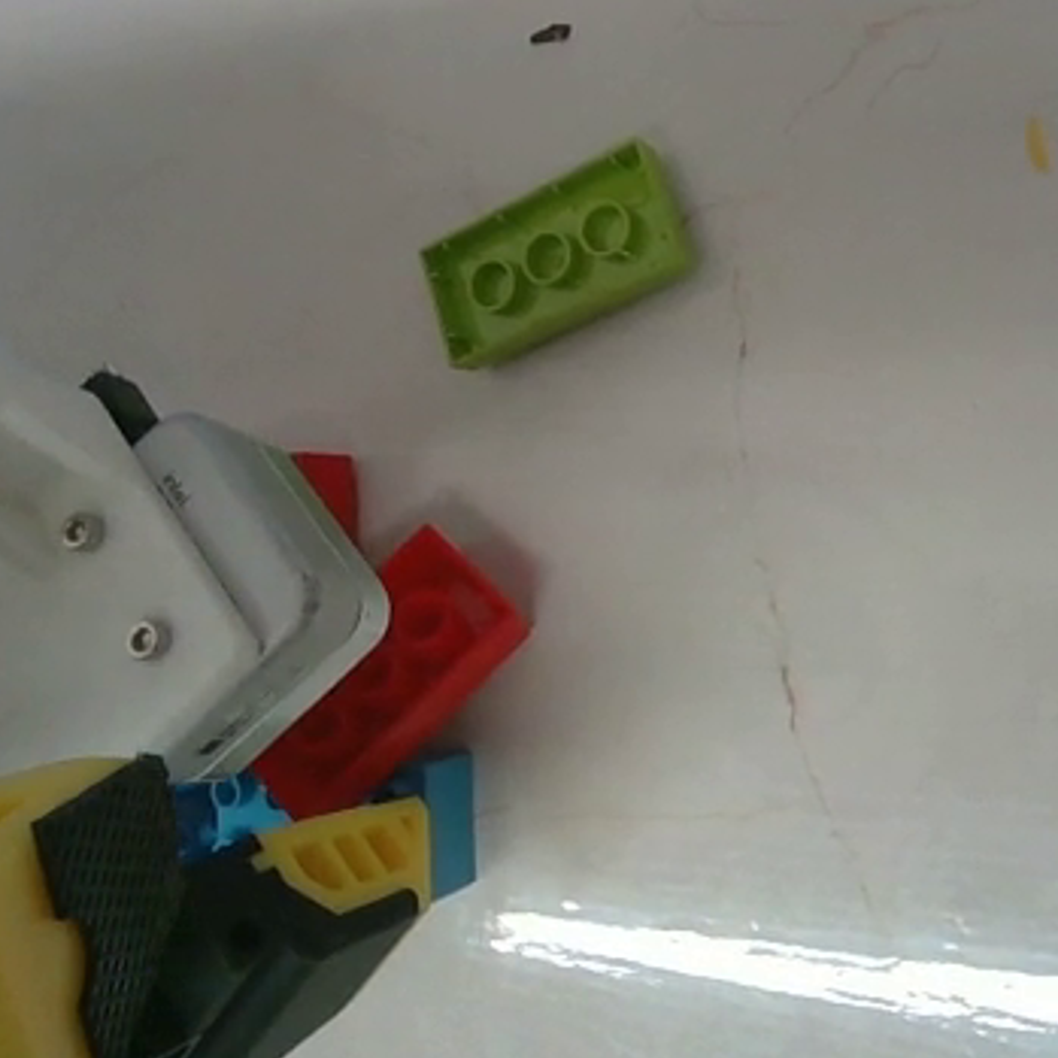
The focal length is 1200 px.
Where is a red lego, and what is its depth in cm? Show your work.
Location: (453, 626)
Edges: (271, 786), (481, 576)
Apparent span = sqrt((481 - 271)^2 + (786 - 576)^2) = 297 px
Actual span: about 6.8 cm
Distance from the camera = focal length * actual span / apparent span = 1200 * 6.8 / 297 = 27.5 cm
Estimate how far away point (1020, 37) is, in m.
0.25
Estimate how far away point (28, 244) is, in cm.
36.8
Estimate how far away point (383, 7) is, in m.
0.32
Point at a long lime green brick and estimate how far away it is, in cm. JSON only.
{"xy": [595, 237], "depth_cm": 27.8}
